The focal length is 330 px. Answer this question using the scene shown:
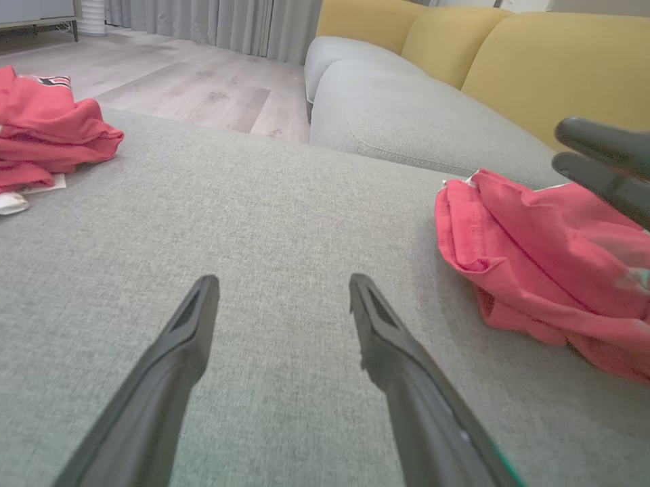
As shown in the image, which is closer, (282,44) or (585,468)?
(585,468)

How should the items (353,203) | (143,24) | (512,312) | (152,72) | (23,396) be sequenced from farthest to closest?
(143,24) > (152,72) > (353,203) > (512,312) > (23,396)

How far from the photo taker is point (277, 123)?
167.6cm

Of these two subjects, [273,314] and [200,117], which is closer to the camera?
[273,314]

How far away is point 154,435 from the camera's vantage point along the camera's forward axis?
0.056m

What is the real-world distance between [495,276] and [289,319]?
0.104 metres

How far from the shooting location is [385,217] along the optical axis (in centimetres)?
27.5

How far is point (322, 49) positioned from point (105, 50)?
154.9cm

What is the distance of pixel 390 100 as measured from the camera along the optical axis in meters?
0.806

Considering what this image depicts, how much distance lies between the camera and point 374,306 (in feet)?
0.307

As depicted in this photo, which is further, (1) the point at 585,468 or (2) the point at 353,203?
(2) the point at 353,203

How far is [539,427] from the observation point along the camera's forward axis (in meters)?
0.161

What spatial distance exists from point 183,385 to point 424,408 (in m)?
0.051

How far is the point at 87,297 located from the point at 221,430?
9.5 centimetres

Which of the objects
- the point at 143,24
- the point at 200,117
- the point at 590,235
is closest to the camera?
the point at 590,235

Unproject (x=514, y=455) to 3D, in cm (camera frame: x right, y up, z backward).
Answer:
(8.2, -9.2, -14.7)

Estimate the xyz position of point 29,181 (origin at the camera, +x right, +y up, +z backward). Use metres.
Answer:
(-0.192, 0.041, -0.192)

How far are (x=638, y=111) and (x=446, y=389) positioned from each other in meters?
0.973

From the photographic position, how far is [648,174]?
0.139 m

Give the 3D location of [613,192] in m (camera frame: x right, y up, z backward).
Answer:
(0.131, 0.023, -0.164)

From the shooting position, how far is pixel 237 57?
2.951 meters

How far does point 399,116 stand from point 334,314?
618 millimetres

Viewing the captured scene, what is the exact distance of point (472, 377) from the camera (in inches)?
6.79
